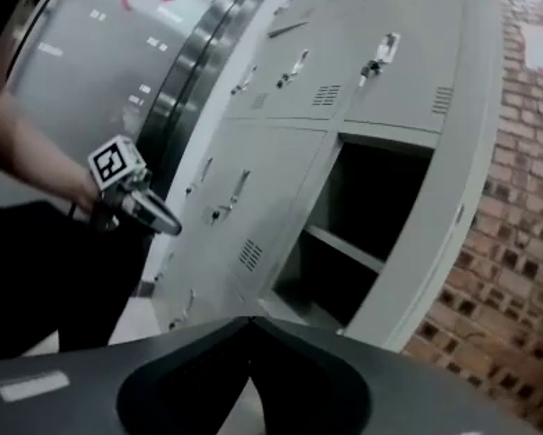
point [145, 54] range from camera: 74.0 cm.
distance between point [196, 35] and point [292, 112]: 78.7 cm.
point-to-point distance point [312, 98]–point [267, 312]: 55.7 cm.
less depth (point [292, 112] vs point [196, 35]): Point [292, 112].
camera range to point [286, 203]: 49.2 cm.
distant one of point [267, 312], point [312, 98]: Point [312, 98].
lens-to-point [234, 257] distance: 56.9 cm.
